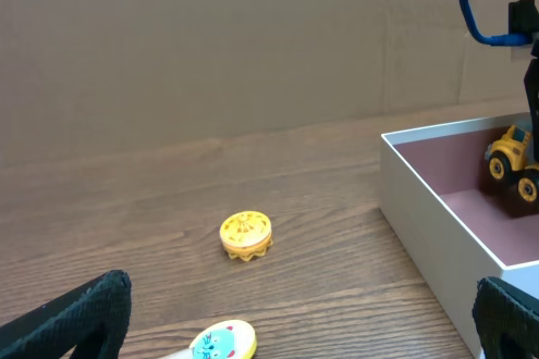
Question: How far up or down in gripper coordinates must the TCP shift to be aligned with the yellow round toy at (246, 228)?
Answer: It's 13.8 centimeters down in the gripper's frame.

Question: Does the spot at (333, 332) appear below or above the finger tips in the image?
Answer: The spot at (333, 332) appears below the finger tips in the image.

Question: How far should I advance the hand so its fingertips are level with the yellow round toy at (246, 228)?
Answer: The yellow round toy at (246, 228): 21.4 centimeters.

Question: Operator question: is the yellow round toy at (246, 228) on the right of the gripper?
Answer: nope

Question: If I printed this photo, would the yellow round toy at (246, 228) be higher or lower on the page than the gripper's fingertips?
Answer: The yellow round toy at (246, 228) is higher in the photo.

